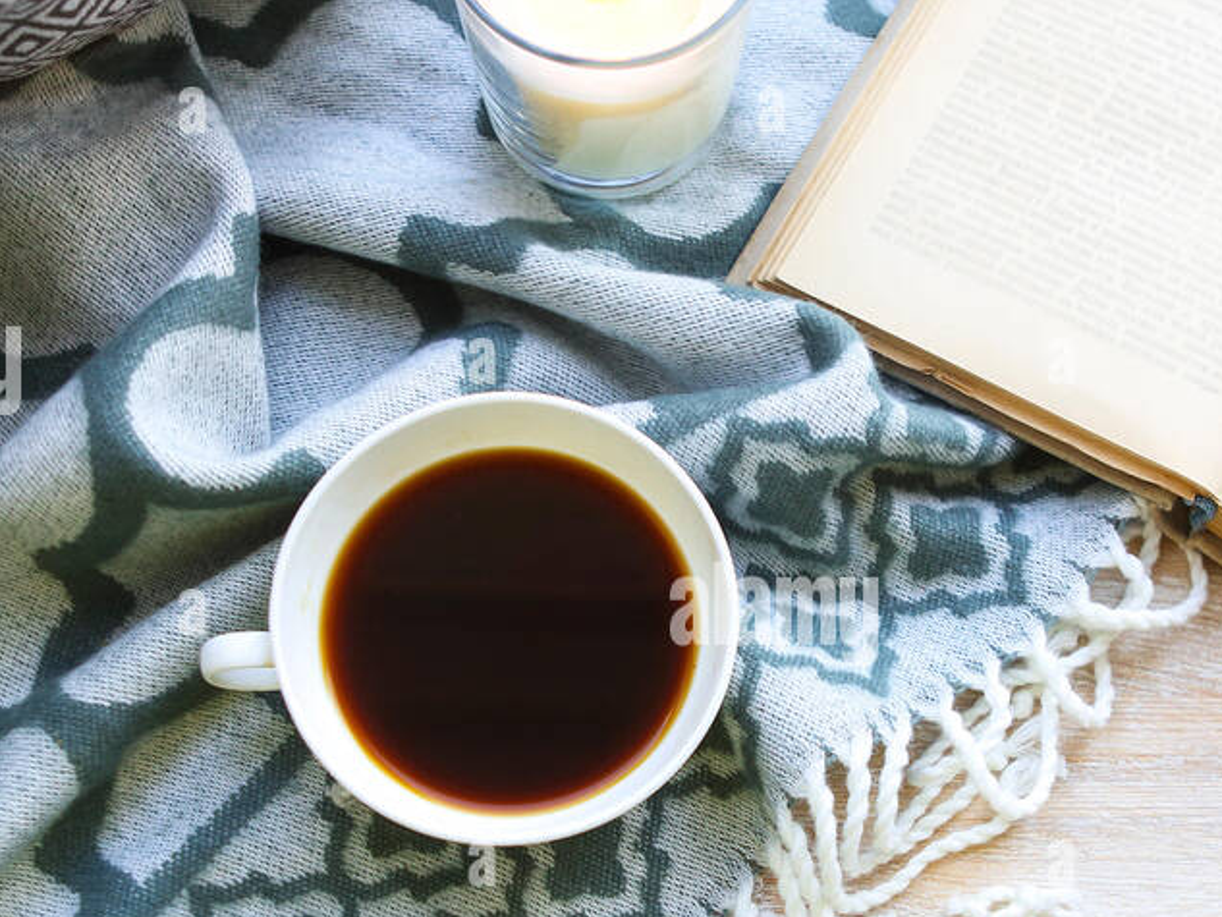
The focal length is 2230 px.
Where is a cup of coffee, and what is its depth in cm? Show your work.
Location: (497, 618)
Opposite edges: (199, 668), (738, 578)
Apparent size = √((738 − 199)² + (668 − 578)²) = 546 px
Actual size ≈ 11.5 cm
Depth = focal length × actual size / apparent size = 2230 × 11.5 / 546 = 47.0 cm
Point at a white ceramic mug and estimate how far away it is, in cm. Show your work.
Location: (375, 481)
Opposite edges: (199, 672), (726, 547)
Apparent size = √((726 − 199)² + (672 − 547)²) = 542 px
Actual size ≈ 11.3 cm
Depth = focal length × actual size / apparent size = 2230 × 11.3 / 542 = 46.5 cm
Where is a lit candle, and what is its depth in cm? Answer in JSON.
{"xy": [609, 8], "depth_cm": 49.1}
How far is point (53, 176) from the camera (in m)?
0.492
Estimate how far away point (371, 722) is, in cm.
46.8
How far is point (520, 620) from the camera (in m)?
0.475
